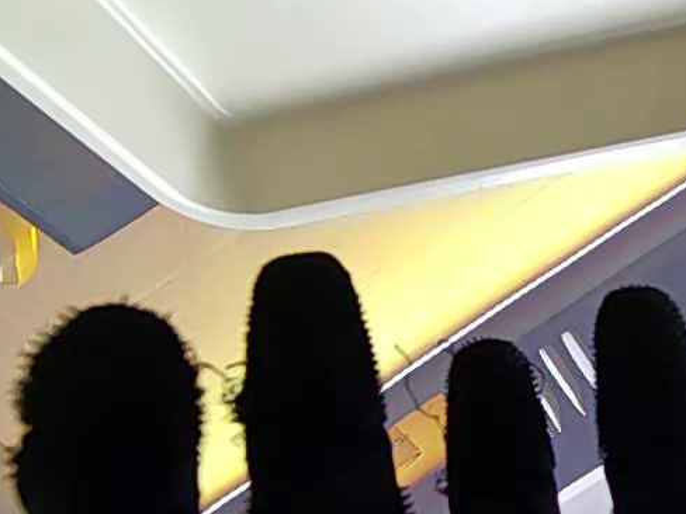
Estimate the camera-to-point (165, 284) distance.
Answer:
55.6 centimeters
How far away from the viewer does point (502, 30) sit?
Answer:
31.8 centimeters
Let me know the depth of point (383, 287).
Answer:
57.9 centimeters
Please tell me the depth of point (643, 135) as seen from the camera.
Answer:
29.5 centimeters
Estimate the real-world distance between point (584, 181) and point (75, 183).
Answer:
33.8 centimeters
